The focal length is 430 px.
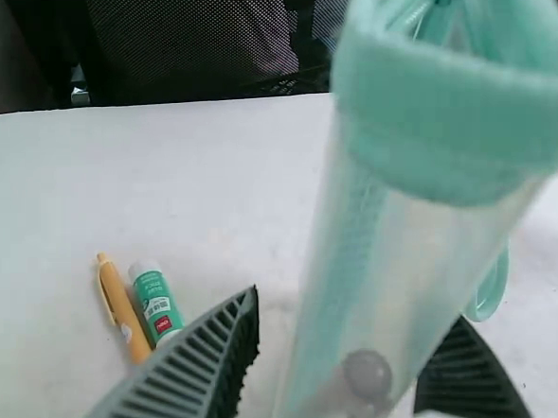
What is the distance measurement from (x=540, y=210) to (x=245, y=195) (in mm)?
235

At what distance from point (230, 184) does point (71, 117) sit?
0.21 meters

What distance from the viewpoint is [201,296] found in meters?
0.28

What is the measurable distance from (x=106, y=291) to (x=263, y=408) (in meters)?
0.13

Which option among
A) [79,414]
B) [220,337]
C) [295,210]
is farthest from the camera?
[295,210]

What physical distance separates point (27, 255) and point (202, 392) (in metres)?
0.28

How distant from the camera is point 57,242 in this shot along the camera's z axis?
324 mm

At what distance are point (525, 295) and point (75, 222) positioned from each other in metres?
0.33

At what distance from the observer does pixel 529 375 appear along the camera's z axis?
23.8 centimetres

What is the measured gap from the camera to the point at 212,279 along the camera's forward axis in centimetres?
29.3

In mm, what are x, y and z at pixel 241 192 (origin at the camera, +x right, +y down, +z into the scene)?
(-32, -14, 359)

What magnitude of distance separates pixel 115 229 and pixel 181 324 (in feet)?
0.39

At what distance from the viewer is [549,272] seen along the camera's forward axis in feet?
0.95

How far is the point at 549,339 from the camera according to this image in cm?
25.4

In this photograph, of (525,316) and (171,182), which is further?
(171,182)

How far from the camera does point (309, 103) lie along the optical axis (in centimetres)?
46.3

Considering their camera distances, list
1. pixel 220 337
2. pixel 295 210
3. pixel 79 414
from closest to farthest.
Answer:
pixel 220 337
pixel 79 414
pixel 295 210

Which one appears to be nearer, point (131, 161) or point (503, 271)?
point (503, 271)

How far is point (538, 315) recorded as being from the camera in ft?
0.88

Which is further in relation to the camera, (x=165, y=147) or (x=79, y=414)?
(x=165, y=147)

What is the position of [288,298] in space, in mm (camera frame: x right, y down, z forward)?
(6, 59, 280)

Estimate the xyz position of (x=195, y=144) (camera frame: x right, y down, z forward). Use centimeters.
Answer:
(-8.0, -6.2, 41.4)

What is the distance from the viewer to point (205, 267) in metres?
0.30
